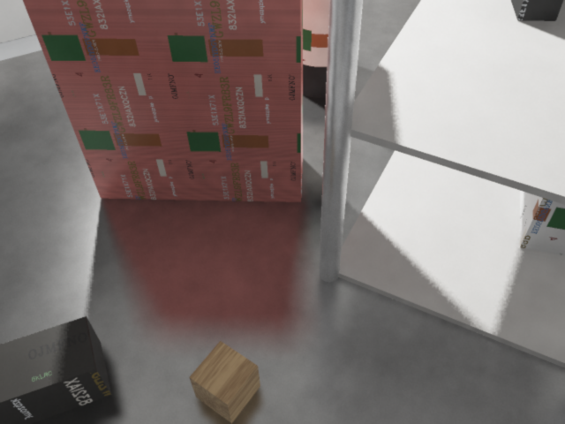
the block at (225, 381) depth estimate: 16 inches
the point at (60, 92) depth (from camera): 18 inches
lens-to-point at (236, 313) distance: 18 inches
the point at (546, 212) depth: 18 inches
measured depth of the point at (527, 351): 17 inches
